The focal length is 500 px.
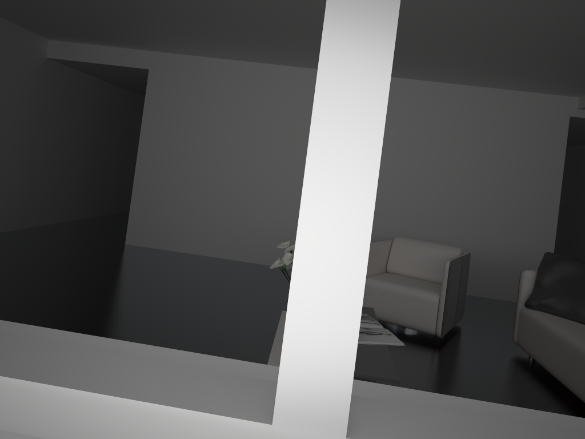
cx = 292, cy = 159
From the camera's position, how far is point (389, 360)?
254 cm

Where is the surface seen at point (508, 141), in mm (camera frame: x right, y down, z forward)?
(2590, -211, 6025)

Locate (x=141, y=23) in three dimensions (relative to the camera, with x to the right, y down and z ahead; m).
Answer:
(-1.55, -1.39, 5.16)

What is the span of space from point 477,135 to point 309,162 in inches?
234

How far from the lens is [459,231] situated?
6043 millimetres

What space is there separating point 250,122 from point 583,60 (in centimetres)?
365

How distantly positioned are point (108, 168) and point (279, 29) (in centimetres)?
528

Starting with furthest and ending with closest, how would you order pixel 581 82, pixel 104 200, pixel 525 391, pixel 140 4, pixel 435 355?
1. pixel 104 200
2. pixel 581 82
3. pixel 140 4
4. pixel 435 355
5. pixel 525 391

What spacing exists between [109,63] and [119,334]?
422 centimetres

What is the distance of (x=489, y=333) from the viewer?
4447mm

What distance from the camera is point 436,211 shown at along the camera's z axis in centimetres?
608

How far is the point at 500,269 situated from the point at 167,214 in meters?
4.14

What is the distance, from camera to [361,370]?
2.36 m

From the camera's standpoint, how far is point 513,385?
328 centimetres

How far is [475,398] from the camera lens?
2990mm

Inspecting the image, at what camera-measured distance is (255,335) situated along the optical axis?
11.8ft

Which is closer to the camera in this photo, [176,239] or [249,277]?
[249,277]

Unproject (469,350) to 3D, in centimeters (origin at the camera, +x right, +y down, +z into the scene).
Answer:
(137, 148, 390)

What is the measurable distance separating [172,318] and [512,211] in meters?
4.21

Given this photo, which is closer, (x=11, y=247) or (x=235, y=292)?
(x=235, y=292)

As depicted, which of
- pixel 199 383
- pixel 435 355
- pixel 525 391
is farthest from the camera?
pixel 435 355

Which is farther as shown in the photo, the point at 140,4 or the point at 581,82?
the point at 581,82

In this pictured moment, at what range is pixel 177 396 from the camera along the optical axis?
22.9 inches
